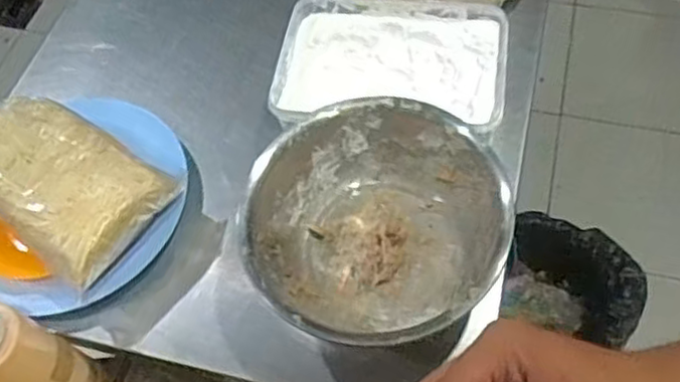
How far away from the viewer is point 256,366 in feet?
2.064

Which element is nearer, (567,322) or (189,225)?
(189,225)

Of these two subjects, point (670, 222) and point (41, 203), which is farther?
point (670, 222)

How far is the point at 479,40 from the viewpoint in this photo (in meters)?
0.724

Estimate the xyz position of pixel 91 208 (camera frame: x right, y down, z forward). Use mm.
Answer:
(-223, 15, 636)

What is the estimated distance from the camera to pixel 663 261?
1.745m

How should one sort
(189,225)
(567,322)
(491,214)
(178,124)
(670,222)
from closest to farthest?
1. (491,214)
2. (189,225)
3. (178,124)
4. (567,322)
5. (670,222)

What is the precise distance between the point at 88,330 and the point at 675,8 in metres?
1.865

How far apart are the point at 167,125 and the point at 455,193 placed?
330mm

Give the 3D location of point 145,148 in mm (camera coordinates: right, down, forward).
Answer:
(-208, -47, 751)

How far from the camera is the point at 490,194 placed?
0.618 m

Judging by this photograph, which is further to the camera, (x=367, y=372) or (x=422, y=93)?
(x=422, y=93)

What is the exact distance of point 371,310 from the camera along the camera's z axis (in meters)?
0.643

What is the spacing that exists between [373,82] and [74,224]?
1.079 feet

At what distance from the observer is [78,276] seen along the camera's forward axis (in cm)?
63.5

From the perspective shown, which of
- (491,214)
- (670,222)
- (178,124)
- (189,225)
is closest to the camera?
(491,214)

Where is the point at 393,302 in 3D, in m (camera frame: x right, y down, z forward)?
(0.051, 0.102, 0.643)

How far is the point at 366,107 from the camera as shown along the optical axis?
651mm

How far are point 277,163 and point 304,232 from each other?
7.3cm

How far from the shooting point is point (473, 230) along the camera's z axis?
0.644 meters

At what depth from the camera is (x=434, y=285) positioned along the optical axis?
64.8 cm

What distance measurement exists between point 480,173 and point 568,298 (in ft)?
2.497

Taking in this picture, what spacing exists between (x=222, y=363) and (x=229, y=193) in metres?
0.181
